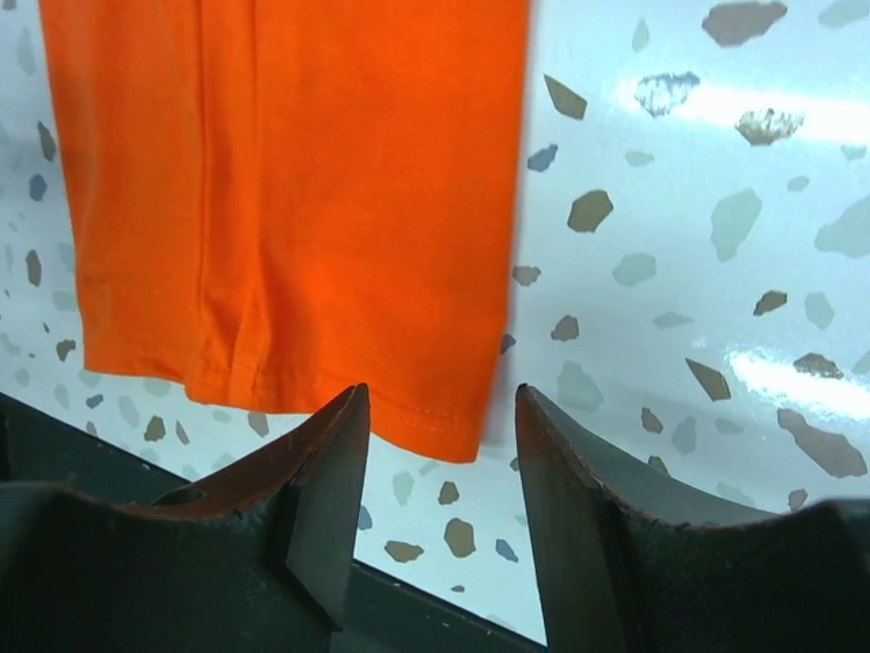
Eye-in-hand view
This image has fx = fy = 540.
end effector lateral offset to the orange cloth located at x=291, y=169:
left: 6.0 cm
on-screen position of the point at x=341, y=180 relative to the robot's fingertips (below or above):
above
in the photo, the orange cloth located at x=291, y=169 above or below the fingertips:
above
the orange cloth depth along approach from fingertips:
10.3 cm
